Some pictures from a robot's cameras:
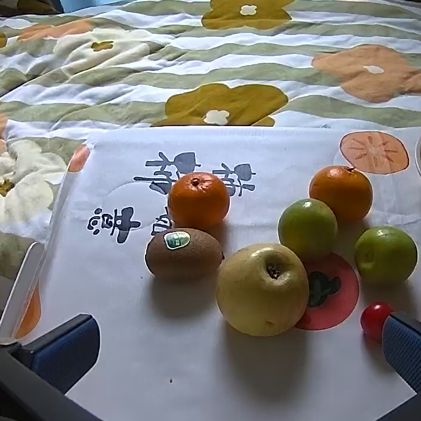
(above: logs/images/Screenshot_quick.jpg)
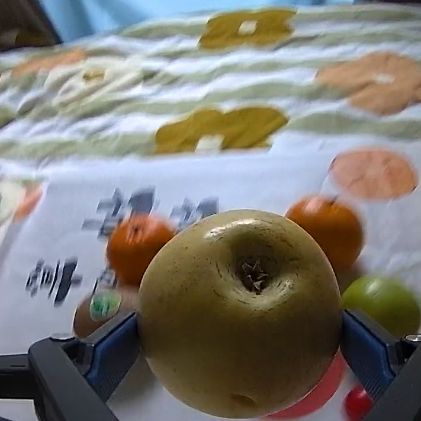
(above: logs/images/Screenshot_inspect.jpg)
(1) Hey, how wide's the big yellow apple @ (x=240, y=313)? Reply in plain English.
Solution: It measures about 6.0 centimeters.
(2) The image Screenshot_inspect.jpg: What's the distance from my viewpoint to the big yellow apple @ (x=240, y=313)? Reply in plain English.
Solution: I'd estimate 11.4 centimeters.
